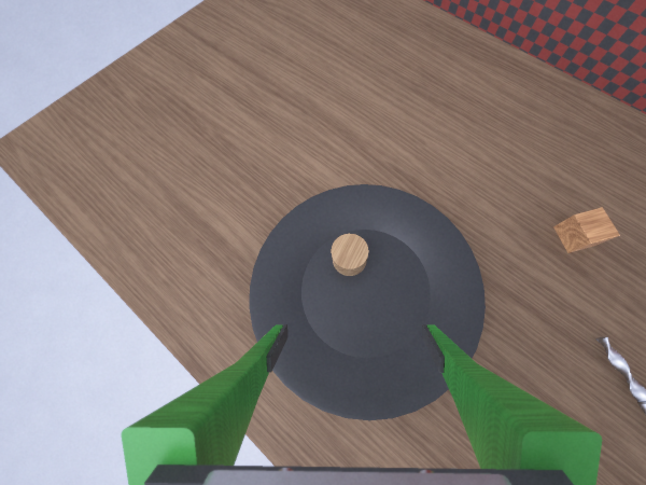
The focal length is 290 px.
Along the gripper frame's vertical axis, how far is the cylinder at <349, 254> from where the gripper points? Answer: Up by 2.8 cm.
Is the cube at <586, 230> right of the gripper or left of it? Answer: Right.
What distance is the plate at <371, 309> from the robot's fingertips? Answer: 9.7 cm.
How far does the hand need to go straight ahead to be even with the cube at <586, 230>? Answer: 10.6 cm.
To get my fingers lined up with the cylinder at <349, 254>, which way and how far do I move sideways? Answer: Left by 0.4 cm.
